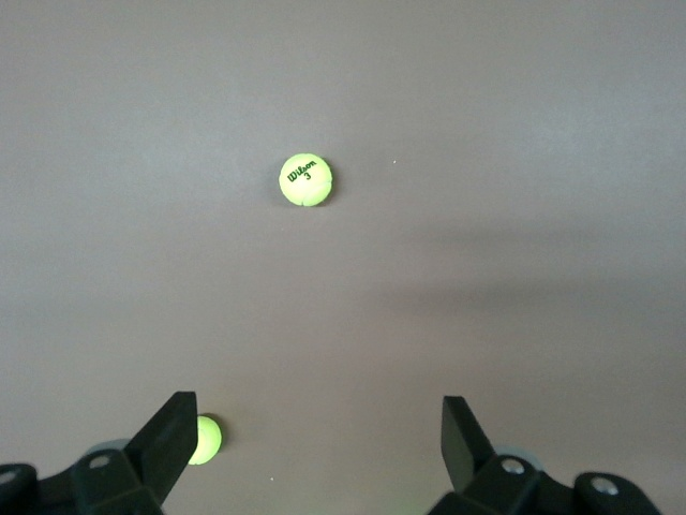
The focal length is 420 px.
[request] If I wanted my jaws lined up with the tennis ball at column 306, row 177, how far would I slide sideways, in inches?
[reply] left: 1.6 in
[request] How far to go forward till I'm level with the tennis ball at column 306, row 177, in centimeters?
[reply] about 36.8 cm
